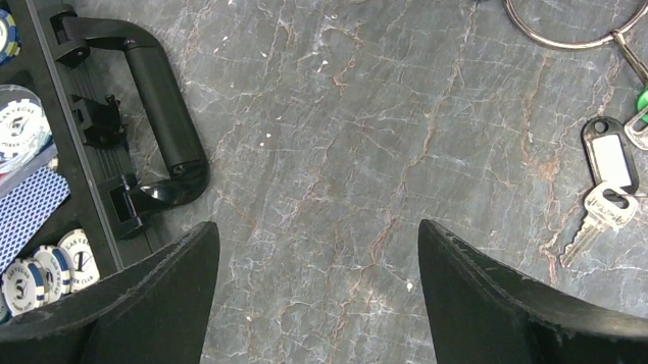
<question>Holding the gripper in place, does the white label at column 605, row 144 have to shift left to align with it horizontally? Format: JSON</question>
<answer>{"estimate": true}</answer>
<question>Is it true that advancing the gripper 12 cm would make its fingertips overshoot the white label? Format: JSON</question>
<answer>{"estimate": true}</answer>
